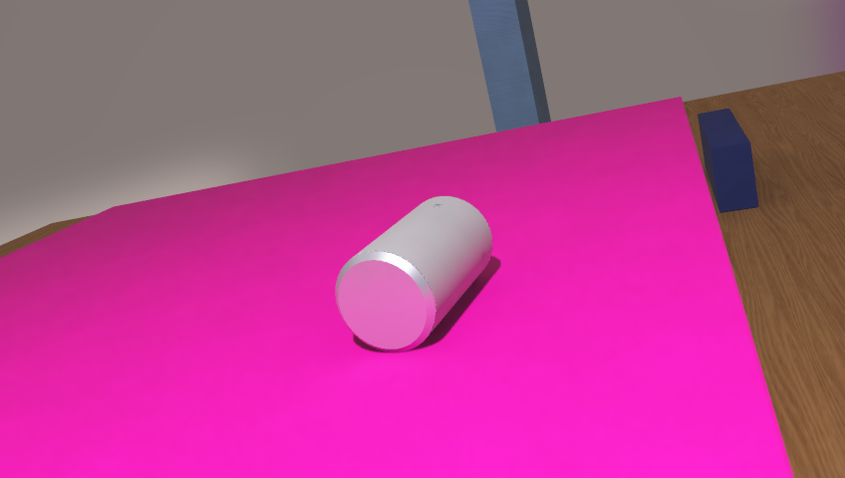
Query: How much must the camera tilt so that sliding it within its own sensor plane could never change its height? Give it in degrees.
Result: About 75°.
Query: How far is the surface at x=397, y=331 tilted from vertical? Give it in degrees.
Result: About 0°.
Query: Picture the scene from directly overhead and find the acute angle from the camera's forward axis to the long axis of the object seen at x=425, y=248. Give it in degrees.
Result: About 26°.
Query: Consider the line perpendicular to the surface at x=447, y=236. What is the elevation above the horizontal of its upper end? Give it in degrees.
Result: About 38°.
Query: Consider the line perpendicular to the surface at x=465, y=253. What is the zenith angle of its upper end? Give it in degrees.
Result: About 81°.
